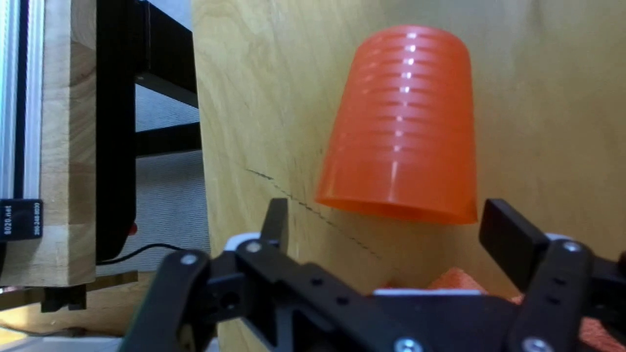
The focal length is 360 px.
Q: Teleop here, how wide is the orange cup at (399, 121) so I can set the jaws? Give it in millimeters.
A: 62 mm
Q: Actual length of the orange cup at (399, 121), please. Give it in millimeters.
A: 98 mm
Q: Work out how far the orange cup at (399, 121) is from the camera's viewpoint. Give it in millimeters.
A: 147 mm
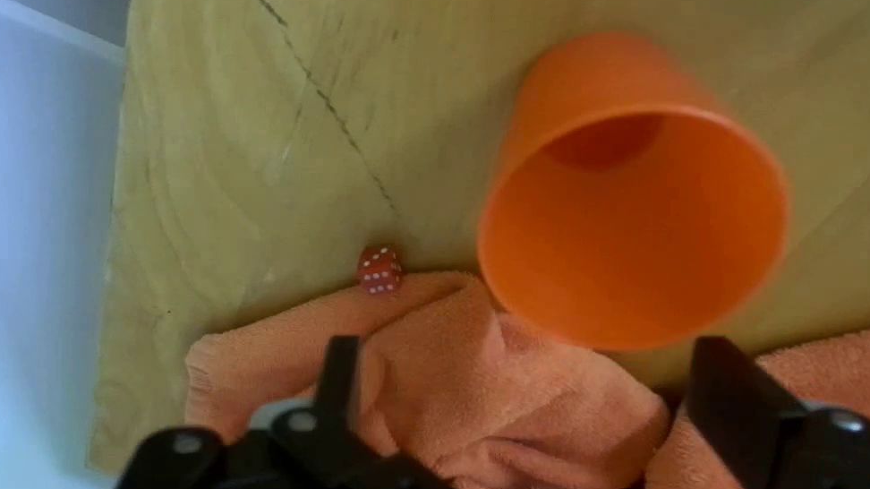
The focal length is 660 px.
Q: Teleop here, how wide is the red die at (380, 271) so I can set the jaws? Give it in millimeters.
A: 20 mm
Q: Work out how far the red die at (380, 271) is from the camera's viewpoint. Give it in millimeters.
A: 278 mm
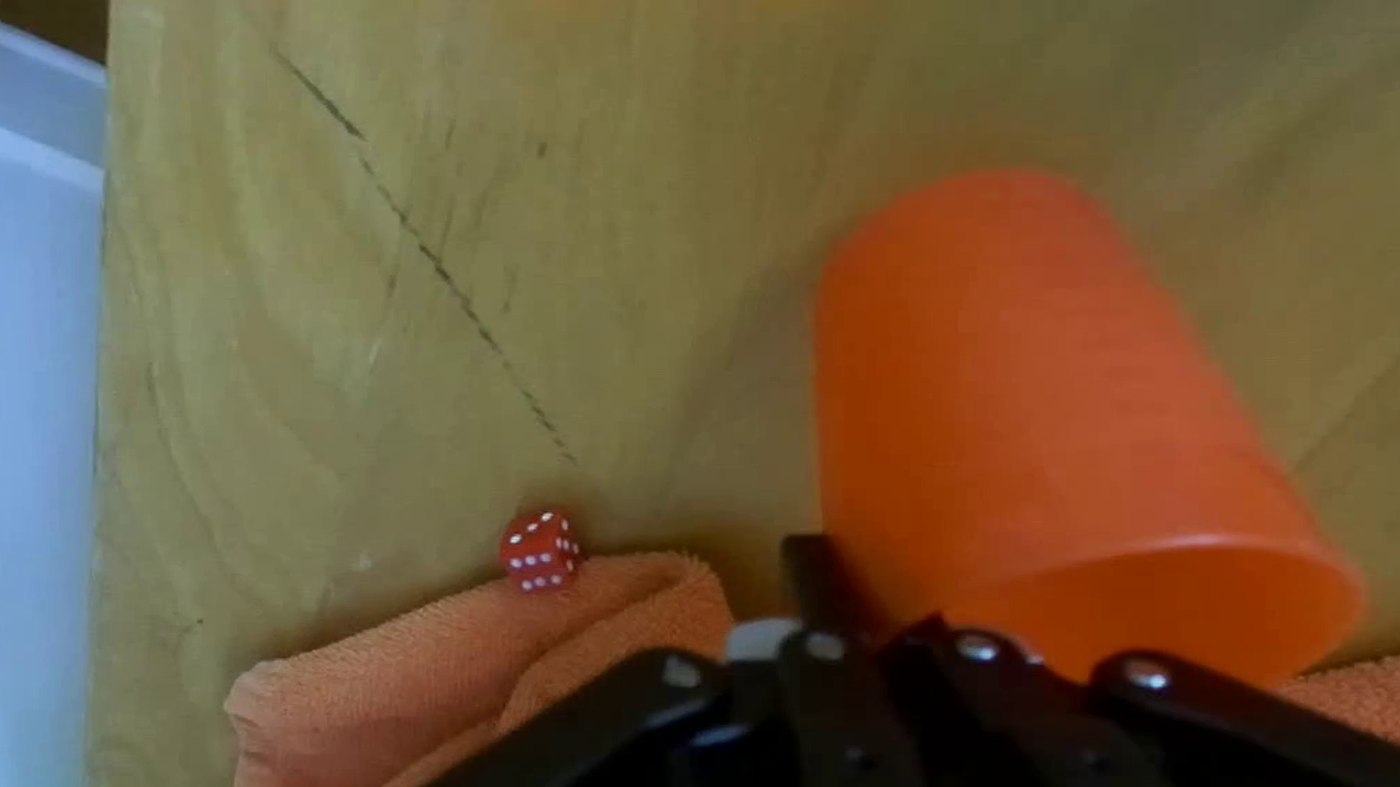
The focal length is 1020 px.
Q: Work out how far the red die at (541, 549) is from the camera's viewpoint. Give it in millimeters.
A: 251 mm
